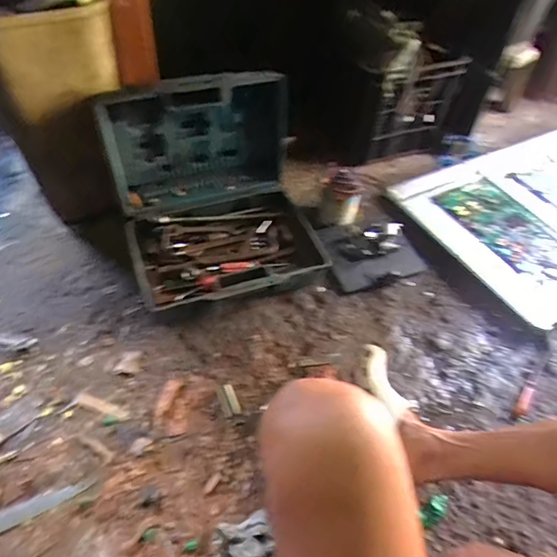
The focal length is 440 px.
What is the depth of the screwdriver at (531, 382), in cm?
92.5
